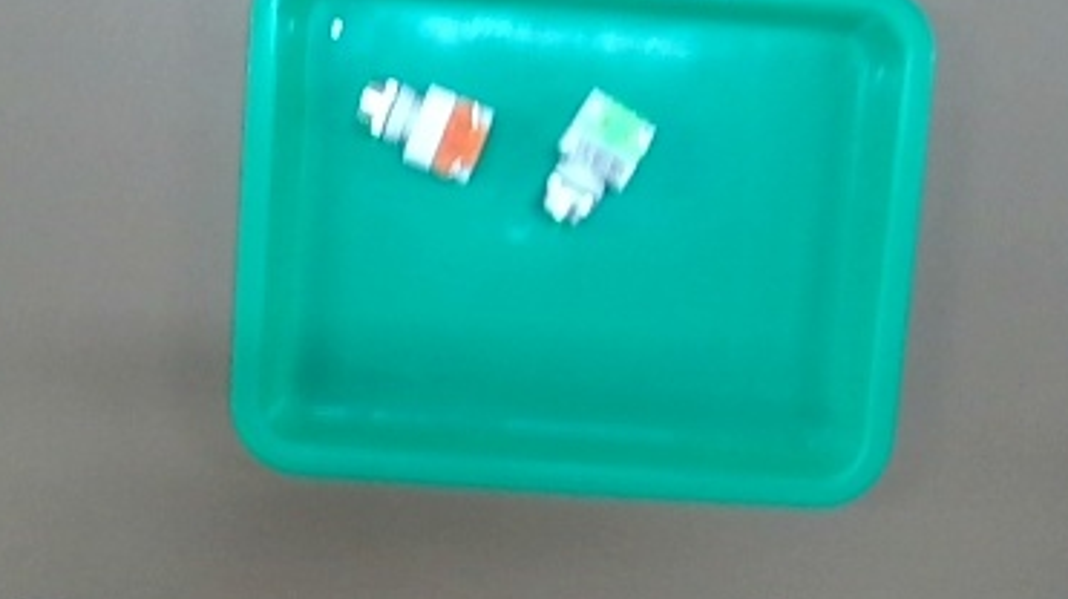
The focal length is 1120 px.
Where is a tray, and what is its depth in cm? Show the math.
Pixel: (698, 344)
Endpoints: (241, 197), (916, 243)
Size in pixels = sqrt((916 - 241)^2 + (243 - 197)^2) = 677 px
Actual size ≈ 33.1 cm
Depth = focal length * actual size / size in pixels = 1120 * 33.1 / 677 = 54.8 cm
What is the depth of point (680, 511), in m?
0.59
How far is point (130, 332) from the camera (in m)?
0.58
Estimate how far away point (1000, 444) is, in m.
0.60
